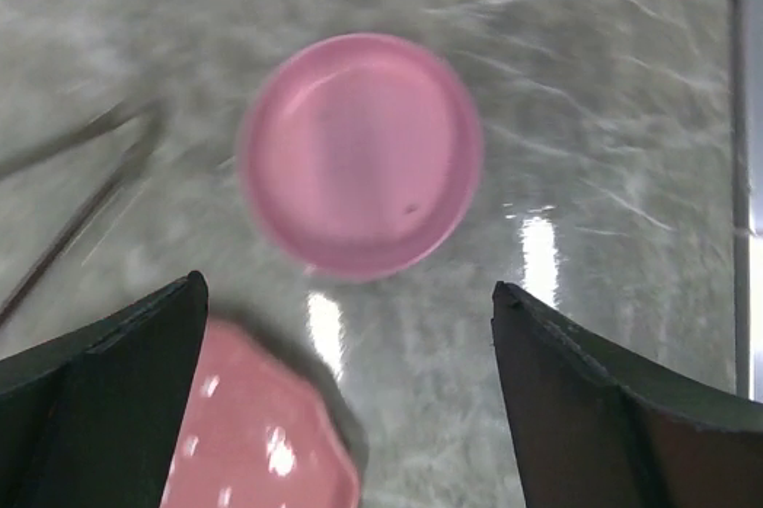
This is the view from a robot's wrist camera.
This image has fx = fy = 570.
**Question:** gripper pushed 9 centimetres where it points... still short of the pink bowl at pixel 361,139?
**Answer:** Yes.

